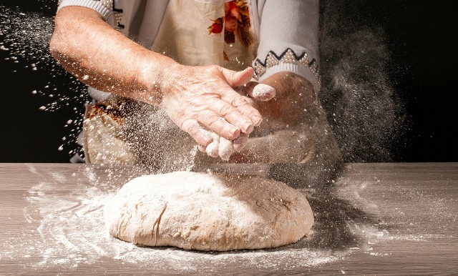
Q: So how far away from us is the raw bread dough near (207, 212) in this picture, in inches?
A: 52.7 inches
